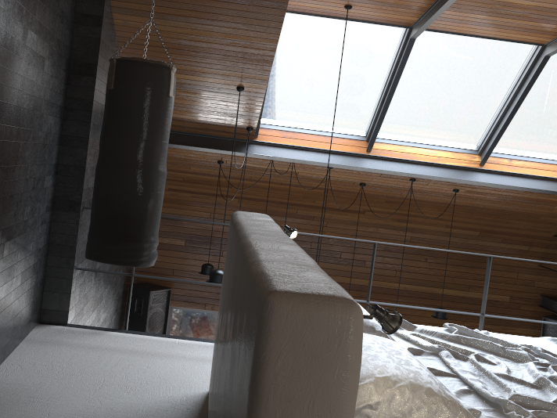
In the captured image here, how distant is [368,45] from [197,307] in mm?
4799

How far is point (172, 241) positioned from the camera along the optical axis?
9.92m

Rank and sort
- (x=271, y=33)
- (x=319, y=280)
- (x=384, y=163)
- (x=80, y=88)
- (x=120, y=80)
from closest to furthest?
1. (x=319, y=280)
2. (x=120, y=80)
3. (x=80, y=88)
4. (x=271, y=33)
5. (x=384, y=163)

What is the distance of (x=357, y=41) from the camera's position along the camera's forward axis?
22.7ft

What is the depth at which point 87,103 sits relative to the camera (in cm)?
515

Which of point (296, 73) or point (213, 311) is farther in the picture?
point (213, 311)

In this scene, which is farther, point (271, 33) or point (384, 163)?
point (384, 163)

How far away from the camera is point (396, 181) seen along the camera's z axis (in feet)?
28.3

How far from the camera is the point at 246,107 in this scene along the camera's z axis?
6.96 m

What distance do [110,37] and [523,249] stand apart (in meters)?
7.16

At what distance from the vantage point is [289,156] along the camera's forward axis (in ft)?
25.5

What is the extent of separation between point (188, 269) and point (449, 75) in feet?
15.3

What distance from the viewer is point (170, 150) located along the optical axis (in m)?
8.22

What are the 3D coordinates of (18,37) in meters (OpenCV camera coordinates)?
(-1.39, -0.92, 3.61)

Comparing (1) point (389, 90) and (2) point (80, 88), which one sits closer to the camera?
(2) point (80, 88)

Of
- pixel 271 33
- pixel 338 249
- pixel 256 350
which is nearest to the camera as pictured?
pixel 256 350

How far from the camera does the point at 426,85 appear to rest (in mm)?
7363

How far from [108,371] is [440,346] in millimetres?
2117

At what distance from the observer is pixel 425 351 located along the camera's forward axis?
323 centimetres

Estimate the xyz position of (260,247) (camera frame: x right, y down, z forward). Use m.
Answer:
(-0.06, 0.13, 2.41)

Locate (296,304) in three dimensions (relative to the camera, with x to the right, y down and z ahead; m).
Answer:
(0.04, 0.22, 1.62)

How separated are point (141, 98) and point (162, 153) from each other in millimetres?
373

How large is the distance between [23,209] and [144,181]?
0.79 metres
